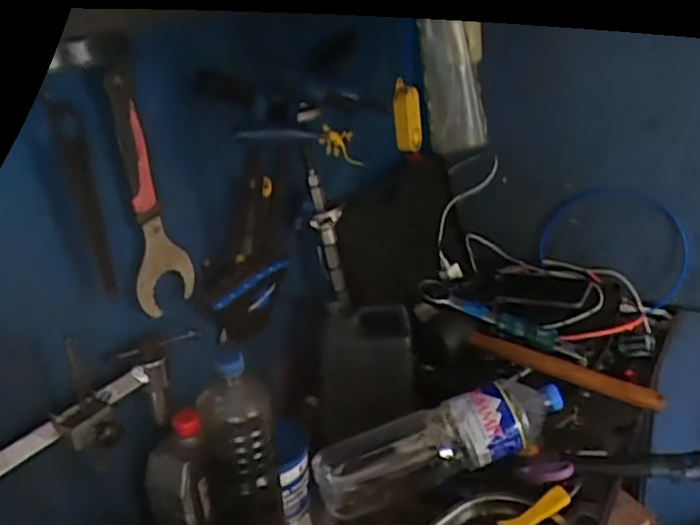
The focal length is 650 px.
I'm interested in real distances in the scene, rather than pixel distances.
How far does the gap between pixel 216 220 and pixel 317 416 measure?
35.4 cm

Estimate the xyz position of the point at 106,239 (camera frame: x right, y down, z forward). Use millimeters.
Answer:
(-227, -21, 605)

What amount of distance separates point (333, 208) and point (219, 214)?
0.174 m

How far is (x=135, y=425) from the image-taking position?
2.213 feet

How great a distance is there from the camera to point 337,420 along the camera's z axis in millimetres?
928

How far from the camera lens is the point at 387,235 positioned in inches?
40.94

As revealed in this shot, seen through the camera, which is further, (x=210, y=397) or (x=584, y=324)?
(x=584, y=324)

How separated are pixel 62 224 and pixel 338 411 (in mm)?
484

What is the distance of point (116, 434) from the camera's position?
1.909 feet

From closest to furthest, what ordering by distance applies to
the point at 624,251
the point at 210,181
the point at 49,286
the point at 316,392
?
the point at 49,286, the point at 210,181, the point at 316,392, the point at 624,251

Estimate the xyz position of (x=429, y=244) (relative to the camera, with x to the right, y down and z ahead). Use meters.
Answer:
(0.135, -0.031, 1.090)

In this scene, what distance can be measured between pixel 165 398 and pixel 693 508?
0.956 meters

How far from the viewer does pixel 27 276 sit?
1.945 feet

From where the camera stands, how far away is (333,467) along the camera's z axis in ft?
2.575

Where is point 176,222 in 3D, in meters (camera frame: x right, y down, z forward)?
(-0.191, -0.044, 0.713)

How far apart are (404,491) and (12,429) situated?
16.83 inches

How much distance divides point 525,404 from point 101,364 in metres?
0.477

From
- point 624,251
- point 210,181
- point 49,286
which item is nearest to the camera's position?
point 49,286

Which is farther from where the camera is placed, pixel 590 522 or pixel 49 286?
pixel 590 522

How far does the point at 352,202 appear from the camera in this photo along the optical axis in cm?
99.5

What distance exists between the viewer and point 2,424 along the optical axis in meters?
0.603

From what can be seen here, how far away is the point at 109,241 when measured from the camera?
609 mm

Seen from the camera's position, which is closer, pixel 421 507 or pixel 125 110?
pixel 125 110
